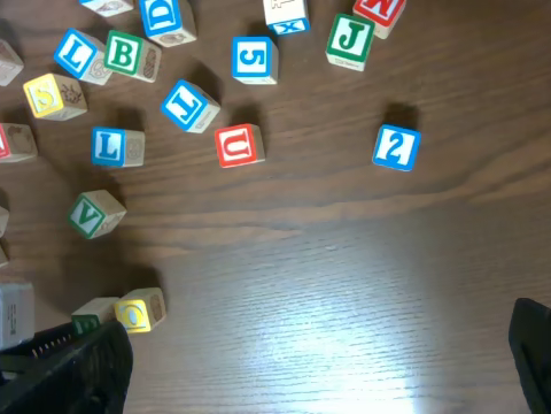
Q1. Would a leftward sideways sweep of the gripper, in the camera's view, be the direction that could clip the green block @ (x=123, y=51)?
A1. yes

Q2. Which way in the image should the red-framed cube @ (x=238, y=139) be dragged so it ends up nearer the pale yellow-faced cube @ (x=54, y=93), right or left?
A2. left

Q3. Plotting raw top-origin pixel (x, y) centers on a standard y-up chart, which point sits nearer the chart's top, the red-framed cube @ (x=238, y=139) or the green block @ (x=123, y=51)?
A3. the red-framed cube

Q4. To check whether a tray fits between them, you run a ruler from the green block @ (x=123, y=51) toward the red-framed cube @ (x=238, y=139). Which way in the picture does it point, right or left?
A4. right

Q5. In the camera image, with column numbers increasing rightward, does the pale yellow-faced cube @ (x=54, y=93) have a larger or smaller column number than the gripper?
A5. smaller

